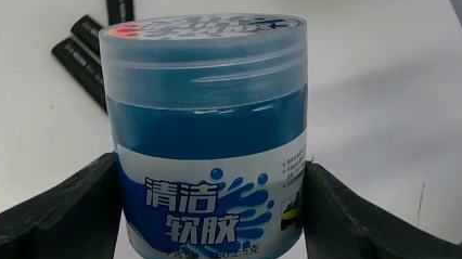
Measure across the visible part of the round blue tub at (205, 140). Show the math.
Real span ~ 5.7 cm
Edge pixels: (115, 149), (306, 139)
Span in the image = sqrt((306 - 115)**2 + (149 - 139)**2) = 191 px
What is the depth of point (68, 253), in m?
0.097
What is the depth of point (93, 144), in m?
0.362
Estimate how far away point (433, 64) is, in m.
0.595
